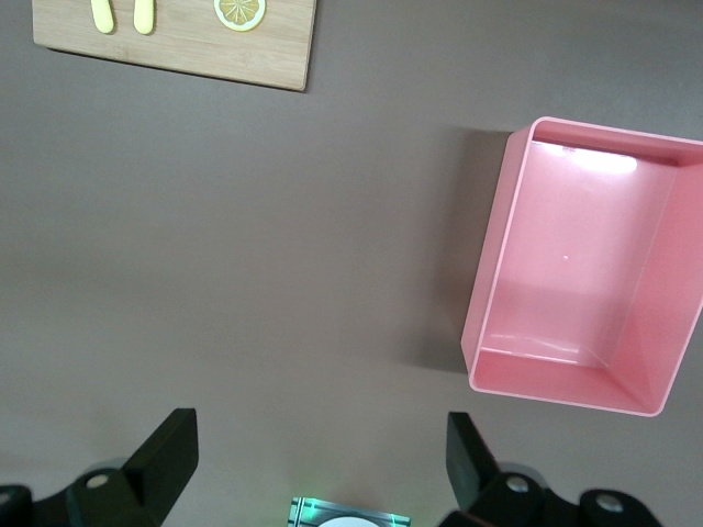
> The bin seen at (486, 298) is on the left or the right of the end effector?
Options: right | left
right
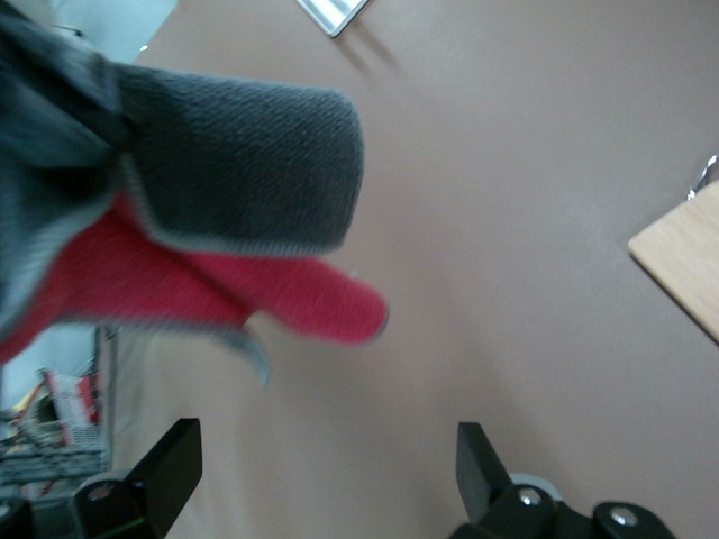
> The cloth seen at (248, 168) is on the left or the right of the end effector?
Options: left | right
left
